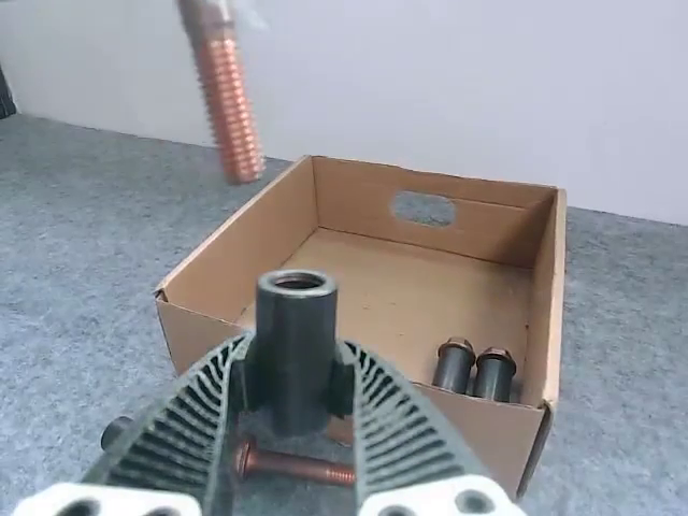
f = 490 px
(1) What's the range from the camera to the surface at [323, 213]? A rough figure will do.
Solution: 16 inches.
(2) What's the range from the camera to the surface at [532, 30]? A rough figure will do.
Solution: 14 inches.
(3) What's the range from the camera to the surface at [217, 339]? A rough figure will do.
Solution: 9 inches.
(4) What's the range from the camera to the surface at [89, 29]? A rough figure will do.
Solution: 21 inches.
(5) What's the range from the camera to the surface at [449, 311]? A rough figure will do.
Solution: 12 inches.
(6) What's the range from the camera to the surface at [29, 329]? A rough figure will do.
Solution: 12 inches.
